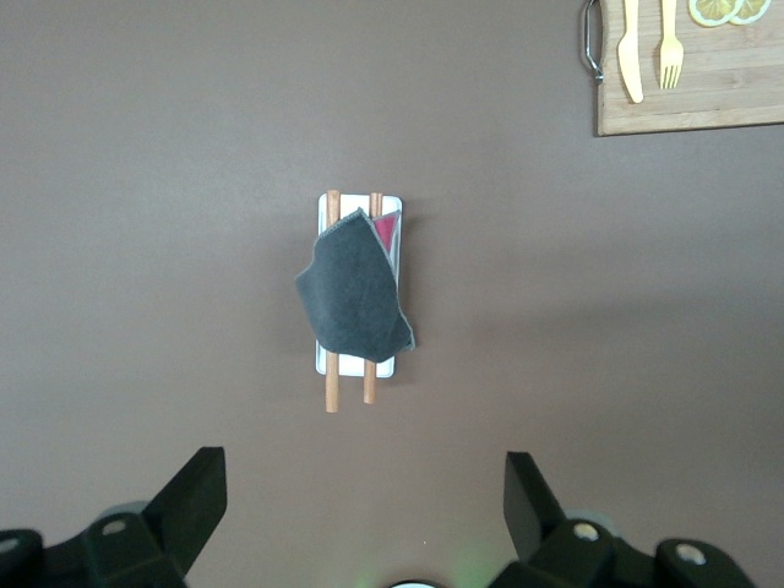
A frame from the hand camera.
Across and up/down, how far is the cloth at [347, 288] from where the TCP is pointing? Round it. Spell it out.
left four centimetres, up four centimetres

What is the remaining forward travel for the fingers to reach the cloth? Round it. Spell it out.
thirty-four centimetres

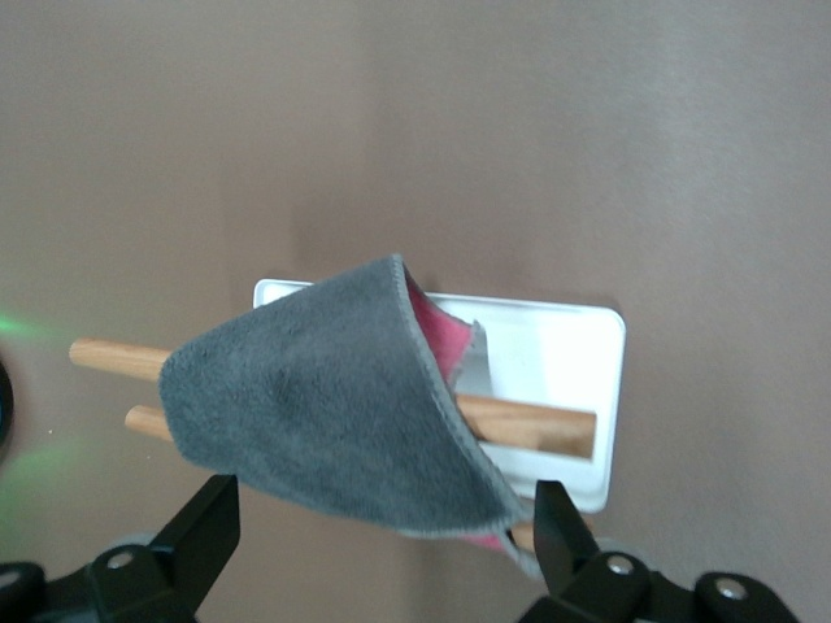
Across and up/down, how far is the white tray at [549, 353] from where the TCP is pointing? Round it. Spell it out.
right eight centimetres, up three centimetres

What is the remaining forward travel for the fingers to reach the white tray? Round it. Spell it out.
eleven centimetres

